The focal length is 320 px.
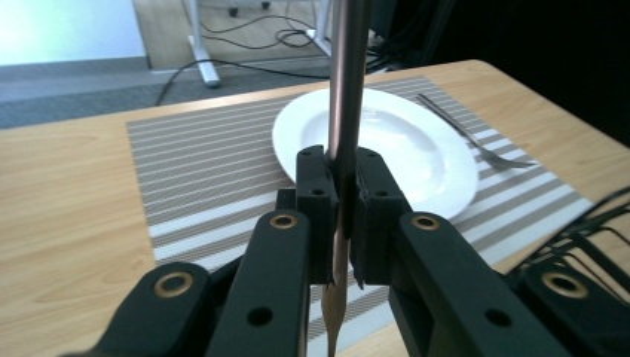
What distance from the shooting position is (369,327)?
0.23 metres

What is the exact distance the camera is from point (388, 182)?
0.09 m

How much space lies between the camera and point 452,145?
35.2 cm

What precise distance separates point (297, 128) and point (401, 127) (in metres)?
0.13

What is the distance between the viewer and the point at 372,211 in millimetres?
80

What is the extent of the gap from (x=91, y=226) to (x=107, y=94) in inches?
56.26

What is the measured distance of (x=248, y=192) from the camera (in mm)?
308

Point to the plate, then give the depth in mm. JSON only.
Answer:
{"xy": [416, 149], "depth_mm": 369}

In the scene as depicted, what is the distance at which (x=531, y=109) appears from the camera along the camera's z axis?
0.50m

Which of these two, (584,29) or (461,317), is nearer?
(461,317)

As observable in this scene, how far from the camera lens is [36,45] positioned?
4.491 ft

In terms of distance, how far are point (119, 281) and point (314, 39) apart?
82.98 inches

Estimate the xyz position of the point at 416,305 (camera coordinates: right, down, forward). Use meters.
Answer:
(0.023, 0.029, 0.073)

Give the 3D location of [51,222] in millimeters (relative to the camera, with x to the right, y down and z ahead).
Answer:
(-214, 35, 259)

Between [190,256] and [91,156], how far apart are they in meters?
0.16

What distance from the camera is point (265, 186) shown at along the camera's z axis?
0.32m

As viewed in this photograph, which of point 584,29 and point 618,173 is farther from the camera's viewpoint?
point 584,29

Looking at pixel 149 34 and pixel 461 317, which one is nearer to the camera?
pixel 461 317

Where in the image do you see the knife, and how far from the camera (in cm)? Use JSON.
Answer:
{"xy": [346, 89], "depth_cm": 8.4}
